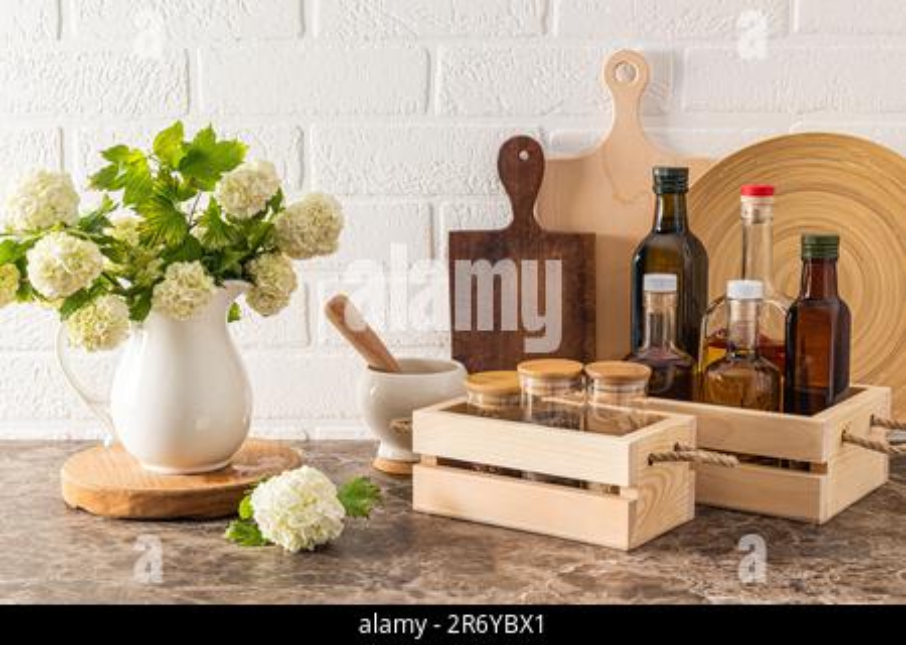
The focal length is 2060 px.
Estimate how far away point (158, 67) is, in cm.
220.2
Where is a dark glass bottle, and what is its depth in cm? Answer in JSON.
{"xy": [673, 261], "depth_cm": 201.1}
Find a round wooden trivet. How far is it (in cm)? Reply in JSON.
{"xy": [168, 492], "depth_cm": 187.3}
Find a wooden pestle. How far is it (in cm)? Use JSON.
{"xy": [359, 333], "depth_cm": 198.5}
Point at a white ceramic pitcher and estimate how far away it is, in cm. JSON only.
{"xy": [176, 390], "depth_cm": 189.2}
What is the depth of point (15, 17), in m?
2.201
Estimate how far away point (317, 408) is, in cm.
225.4
